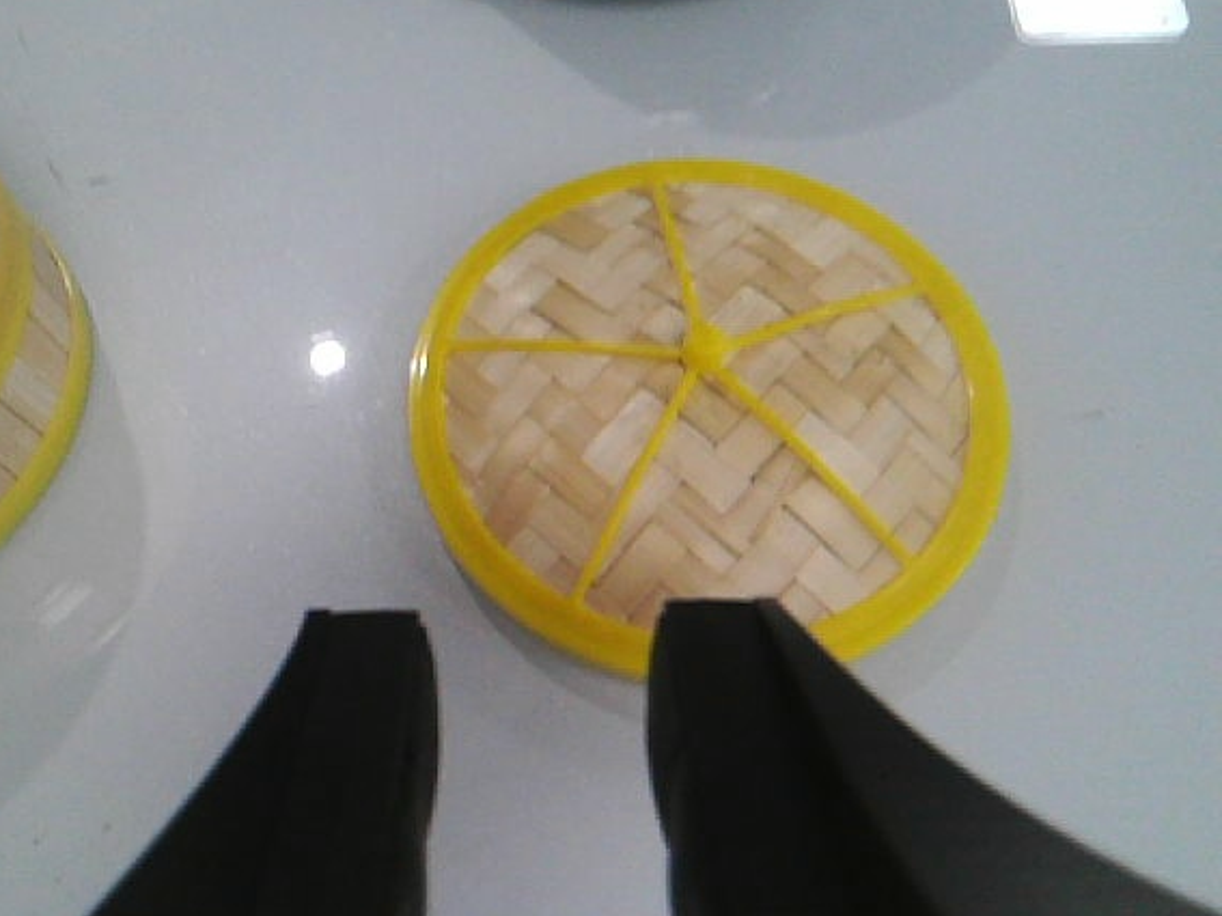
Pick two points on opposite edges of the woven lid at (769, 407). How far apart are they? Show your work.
Physical span ≈ 21.7 cm
Edges: (415, 437), (1003, 388)
Span in pixels = √((1003 - 415)² + (437 - 388)²) = 590 px
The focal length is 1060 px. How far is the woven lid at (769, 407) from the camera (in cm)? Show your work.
Depth = focal length · physical span / span in pixels = 1060 · 21.7 / 590 = 39.0 cm
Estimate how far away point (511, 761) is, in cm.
35.8
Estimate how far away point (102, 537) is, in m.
0.41
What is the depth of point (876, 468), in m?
0.37
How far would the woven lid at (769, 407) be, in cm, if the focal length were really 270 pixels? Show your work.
Depth = focal length · physical span / span in pixels = 270 · 21.7 / 590 = 9.9 cm
